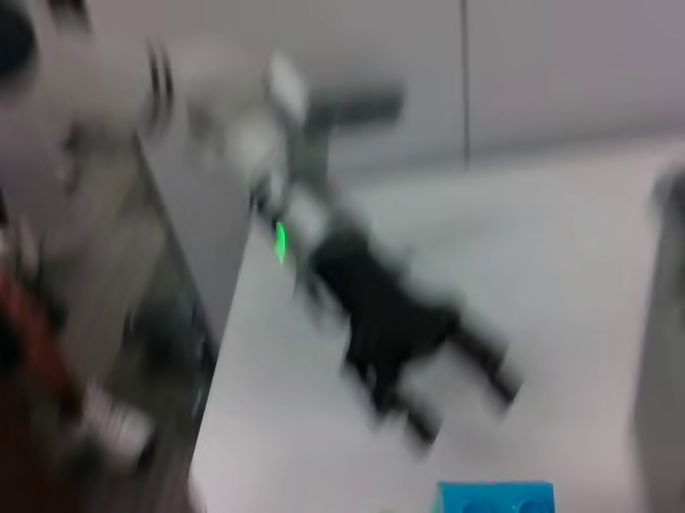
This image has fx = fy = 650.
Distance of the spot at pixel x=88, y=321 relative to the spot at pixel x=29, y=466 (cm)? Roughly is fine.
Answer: 77 centimetres
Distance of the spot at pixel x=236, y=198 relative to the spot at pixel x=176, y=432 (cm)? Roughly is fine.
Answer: 81 centimetres
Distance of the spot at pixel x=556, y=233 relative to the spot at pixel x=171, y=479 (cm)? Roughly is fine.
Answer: 106 centimetres
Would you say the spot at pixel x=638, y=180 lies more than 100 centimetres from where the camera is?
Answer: no
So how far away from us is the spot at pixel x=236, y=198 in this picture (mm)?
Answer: 862 millimetres
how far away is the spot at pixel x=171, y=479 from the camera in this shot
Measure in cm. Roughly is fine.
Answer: 138 centimetres
